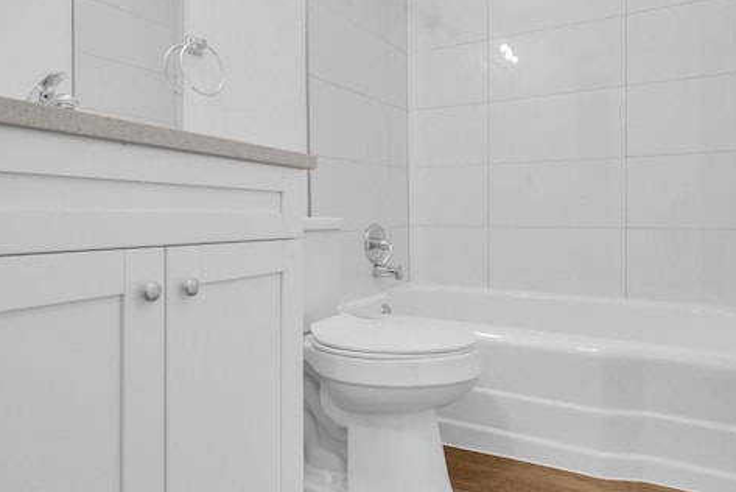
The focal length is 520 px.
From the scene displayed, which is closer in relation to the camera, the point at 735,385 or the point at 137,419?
the point at 137,419

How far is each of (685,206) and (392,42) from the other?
1498 mm

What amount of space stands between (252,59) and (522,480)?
1624mm

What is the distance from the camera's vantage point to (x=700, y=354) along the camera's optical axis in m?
1.54

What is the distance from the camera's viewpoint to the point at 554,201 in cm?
228

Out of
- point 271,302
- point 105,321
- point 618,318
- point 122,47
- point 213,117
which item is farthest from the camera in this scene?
point 618,318

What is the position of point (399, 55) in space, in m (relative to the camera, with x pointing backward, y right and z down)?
(-2.57, 0.16, -0.95)

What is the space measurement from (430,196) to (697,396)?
145 cm

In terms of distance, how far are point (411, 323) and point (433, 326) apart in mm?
67

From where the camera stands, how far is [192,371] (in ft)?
3.17

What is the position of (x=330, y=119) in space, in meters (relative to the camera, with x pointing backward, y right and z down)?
(-2.16, -0.15, -0.53)

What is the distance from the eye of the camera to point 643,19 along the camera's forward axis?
6.67 feet

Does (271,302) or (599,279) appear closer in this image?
(271,302)

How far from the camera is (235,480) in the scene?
107cm

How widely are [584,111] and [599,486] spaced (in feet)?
4.76

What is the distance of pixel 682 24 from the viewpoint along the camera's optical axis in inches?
77.1

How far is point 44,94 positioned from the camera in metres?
1.03

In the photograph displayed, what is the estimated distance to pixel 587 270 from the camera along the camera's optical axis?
2220mm

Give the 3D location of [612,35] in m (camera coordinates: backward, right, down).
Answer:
(-2.11, 1.03, -0.89)

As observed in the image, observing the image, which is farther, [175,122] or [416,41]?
[416,41]

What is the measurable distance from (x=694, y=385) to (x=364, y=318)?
997 mm

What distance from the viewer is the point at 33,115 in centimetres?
71

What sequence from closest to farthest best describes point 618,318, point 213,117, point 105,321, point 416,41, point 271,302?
point 105,321, point 271,302, point 213,117, point 618,318, point 416,41
